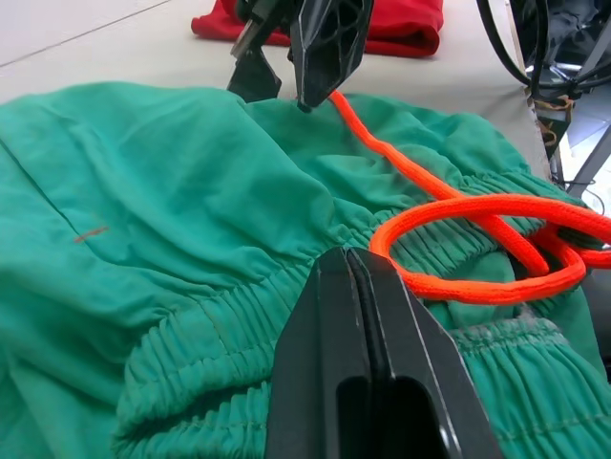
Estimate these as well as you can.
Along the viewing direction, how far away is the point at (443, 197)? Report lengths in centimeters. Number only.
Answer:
11.4
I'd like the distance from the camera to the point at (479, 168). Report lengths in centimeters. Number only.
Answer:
13.3
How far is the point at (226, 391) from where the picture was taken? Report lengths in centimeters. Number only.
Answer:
8.5
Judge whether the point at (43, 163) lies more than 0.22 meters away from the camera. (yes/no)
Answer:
no
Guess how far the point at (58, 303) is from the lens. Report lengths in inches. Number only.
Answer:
3.7
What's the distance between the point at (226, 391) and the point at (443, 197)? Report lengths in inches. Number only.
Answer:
3.2
